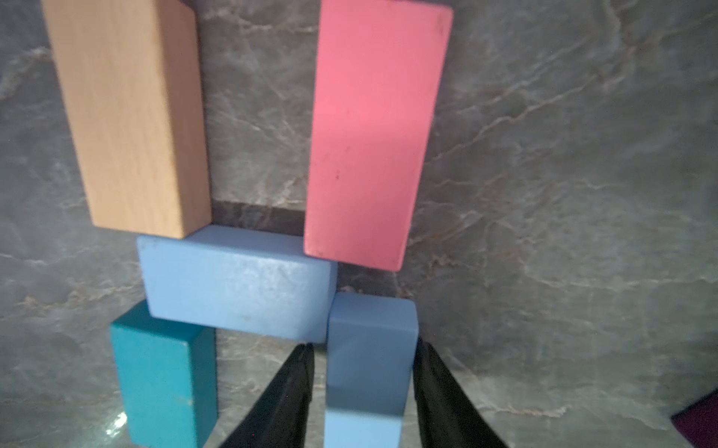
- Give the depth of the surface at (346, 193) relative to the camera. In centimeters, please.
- 6.7 cm
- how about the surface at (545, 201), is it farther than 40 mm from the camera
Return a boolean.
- True
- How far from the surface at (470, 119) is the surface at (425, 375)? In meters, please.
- 0.077 m
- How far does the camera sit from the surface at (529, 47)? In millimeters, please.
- 66 mm
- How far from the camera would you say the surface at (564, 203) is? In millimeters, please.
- 77 mm
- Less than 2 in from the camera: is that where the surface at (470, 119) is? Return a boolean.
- False
